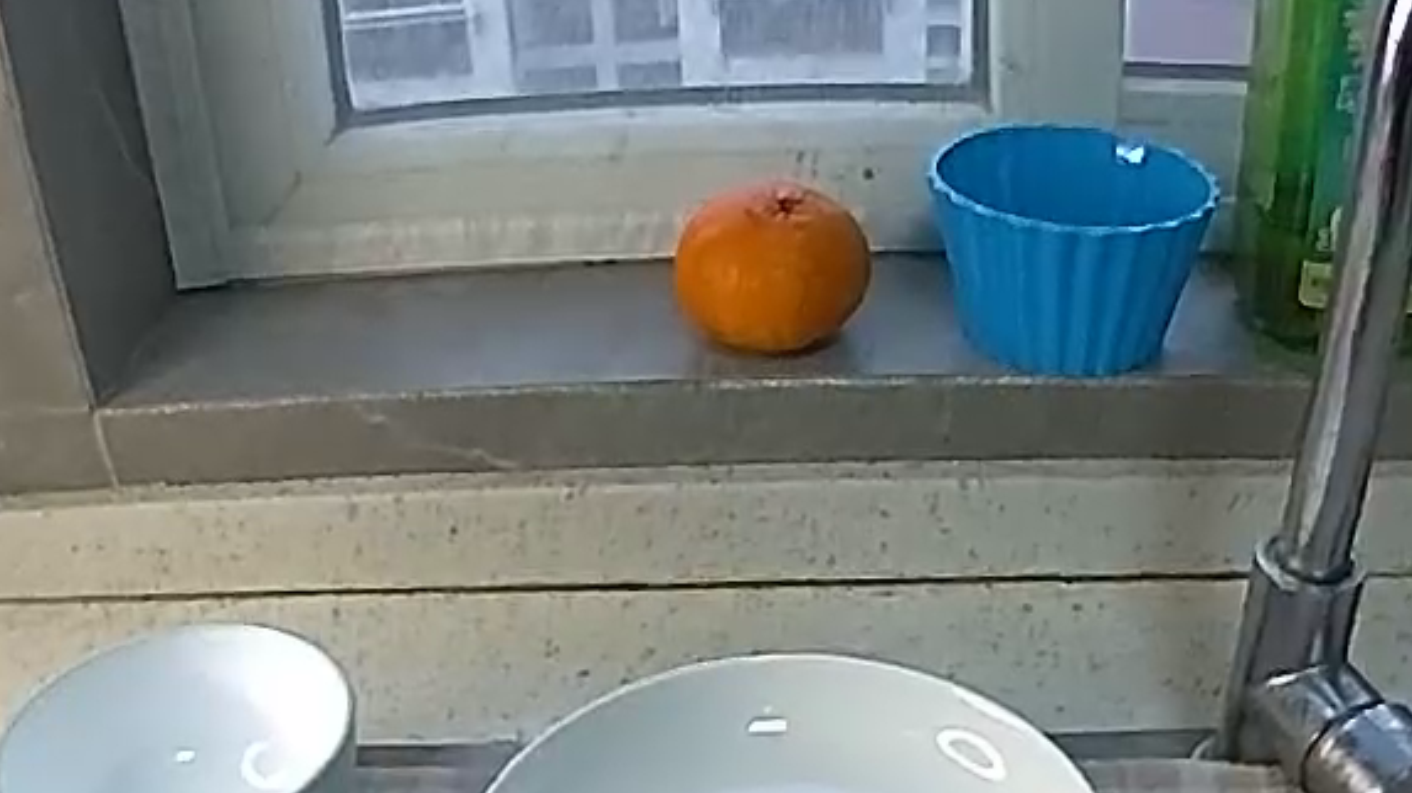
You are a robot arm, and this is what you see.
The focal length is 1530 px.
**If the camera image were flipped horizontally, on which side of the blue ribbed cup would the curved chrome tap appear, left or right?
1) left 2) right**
1) left

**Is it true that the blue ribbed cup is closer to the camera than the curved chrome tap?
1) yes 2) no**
2) no

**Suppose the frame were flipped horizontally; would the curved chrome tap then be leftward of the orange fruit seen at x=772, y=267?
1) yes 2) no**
1) yes

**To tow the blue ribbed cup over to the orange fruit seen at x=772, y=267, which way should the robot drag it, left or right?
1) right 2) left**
2) left

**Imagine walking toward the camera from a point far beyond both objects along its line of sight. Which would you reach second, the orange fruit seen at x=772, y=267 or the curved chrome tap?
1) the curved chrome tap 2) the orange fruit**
1) the curved chrome tap

